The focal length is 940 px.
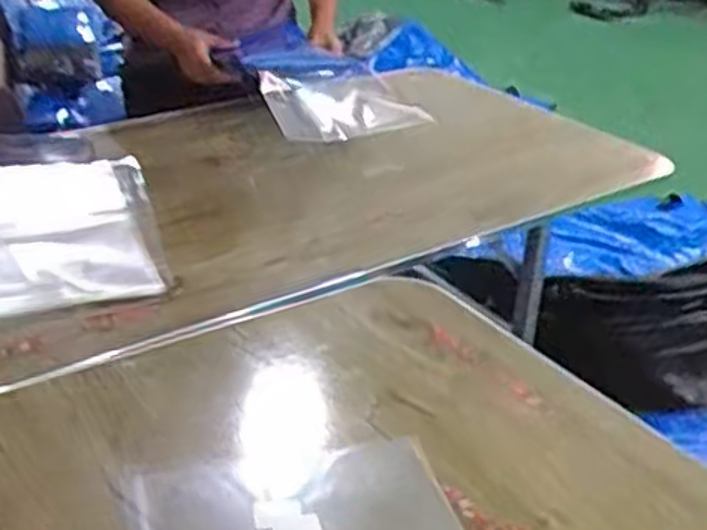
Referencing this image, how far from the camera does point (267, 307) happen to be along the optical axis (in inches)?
38.76

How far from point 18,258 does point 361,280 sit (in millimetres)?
376

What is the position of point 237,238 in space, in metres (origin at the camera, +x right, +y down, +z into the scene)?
(-0.148, -0.033, 1.198)

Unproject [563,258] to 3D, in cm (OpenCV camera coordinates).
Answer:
(42.2, -1.4, 191.7)

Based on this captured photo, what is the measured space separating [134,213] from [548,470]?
1.952 ft

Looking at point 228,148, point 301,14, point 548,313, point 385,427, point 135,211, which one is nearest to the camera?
point 385,427

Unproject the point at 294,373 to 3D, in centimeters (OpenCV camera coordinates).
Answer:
(-5.6, 10.2, 88.9)

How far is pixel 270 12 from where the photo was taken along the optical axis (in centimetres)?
176.7

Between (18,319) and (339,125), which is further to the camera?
(339,125)

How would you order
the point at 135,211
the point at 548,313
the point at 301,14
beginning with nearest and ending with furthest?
the point at 135,211 → the point at 548,313 → the point at 301,14

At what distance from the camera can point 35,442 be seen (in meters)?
0.79

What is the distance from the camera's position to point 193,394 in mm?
854

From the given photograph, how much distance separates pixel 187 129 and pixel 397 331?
576mm

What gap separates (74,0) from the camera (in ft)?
7.05

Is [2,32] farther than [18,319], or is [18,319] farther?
[2,32]

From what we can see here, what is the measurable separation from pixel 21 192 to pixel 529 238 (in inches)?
31.45

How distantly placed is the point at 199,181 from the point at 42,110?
0.98 metres

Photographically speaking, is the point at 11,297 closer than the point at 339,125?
Yes

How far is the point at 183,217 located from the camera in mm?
1231

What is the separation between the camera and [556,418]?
87.6 centimetres

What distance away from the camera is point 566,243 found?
76.31 inches

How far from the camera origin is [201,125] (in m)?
1.45

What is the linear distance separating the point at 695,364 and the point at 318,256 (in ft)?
2.65
